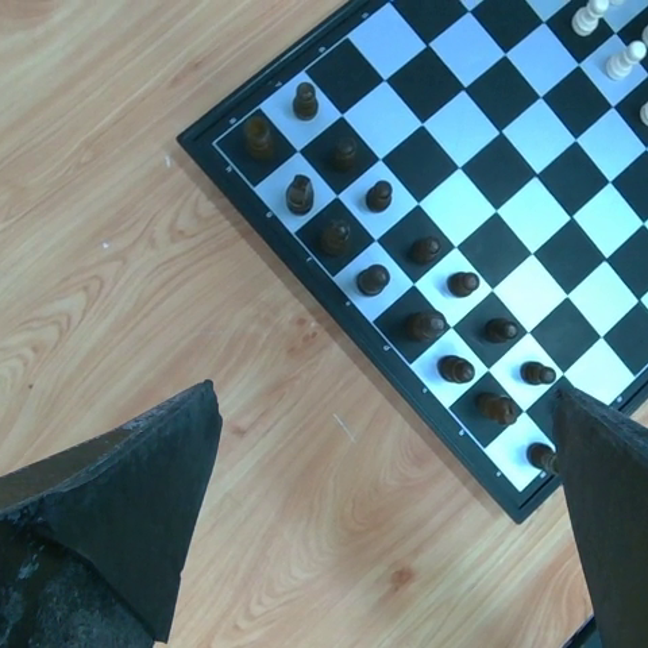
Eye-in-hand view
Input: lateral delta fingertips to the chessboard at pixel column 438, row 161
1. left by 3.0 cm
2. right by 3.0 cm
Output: 2
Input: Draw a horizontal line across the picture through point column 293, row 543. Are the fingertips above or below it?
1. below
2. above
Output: 2
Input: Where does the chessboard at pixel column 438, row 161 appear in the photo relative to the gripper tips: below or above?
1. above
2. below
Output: 1
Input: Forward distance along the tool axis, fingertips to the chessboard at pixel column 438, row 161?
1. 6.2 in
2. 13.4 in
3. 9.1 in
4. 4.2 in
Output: 3
